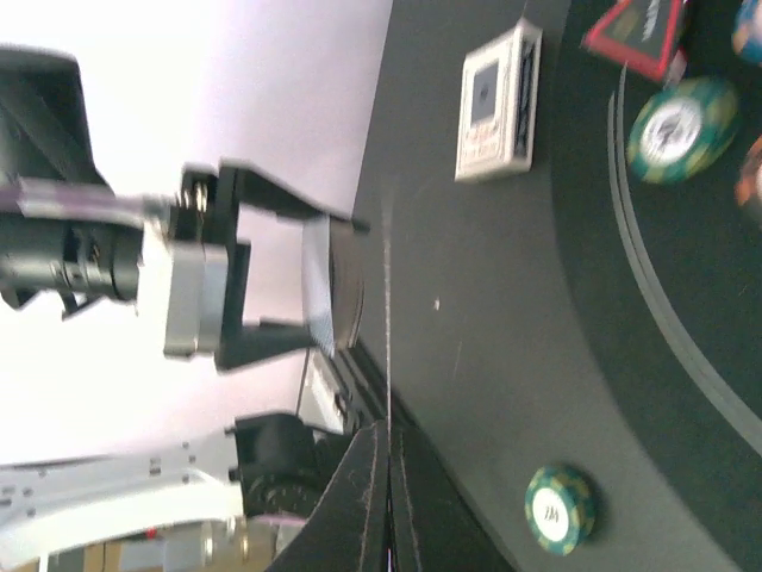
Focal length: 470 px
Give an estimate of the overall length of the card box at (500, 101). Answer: 0.095m
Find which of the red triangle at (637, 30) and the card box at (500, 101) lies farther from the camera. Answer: the card box
